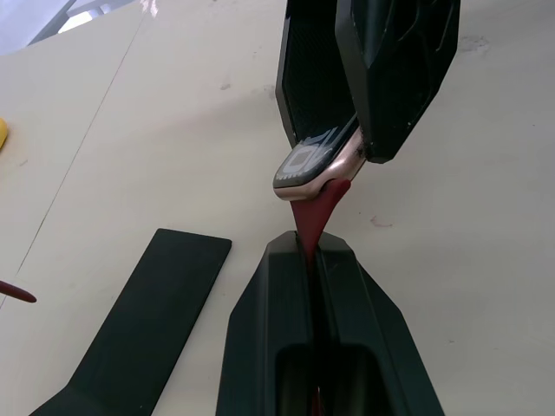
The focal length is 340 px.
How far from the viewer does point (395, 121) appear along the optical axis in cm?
7.3

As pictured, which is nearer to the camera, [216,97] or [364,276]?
[364,276]

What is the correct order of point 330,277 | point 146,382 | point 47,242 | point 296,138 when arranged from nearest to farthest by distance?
point 330,277 → point 296,138 → point 146,382 → point 47,242

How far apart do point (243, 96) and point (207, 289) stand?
16.3cm

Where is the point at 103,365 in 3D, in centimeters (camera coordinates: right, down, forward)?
(-9.3, 8.5, 18.2)

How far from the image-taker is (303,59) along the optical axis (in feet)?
0.387

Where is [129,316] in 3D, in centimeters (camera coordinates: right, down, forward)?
(-8.4, 6.3, 19.5)

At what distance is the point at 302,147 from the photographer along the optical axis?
0.305 feet

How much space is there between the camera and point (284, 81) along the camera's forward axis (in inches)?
4.72

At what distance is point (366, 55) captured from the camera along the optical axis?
2.66 inches

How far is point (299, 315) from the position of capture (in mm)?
62

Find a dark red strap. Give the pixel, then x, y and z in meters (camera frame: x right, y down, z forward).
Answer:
(312, 212), at (0.009, 0.001, 0.084)

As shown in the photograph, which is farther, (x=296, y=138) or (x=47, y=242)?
(x=47, y=242)

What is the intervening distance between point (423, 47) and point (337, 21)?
0.020m

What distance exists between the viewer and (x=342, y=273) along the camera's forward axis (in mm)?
70

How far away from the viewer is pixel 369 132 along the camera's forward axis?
7.3 centimetres

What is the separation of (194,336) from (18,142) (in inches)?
14.12

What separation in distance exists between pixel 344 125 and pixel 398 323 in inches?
1.88
